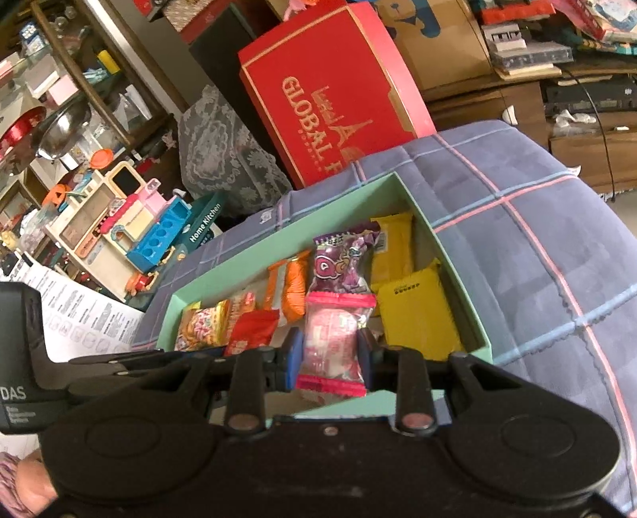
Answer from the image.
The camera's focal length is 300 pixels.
Operator: Estimate the distance from the camera to the point at (273, 109). In m, please. Format: JSON
Robot: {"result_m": 0.585}
Operator: What's the depth of the point at (134, 79) in this frame in m? Format: JSON
Robot: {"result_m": 0.990}
Operator: What depth would a depth sensor at the camera report for the point at (277, 126) in m? Format: JSON
Robot: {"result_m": 0.605}
Operator: From the camera, how far is the point at (160, 59) in m? Format: JSON
Robot: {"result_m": 1.002}
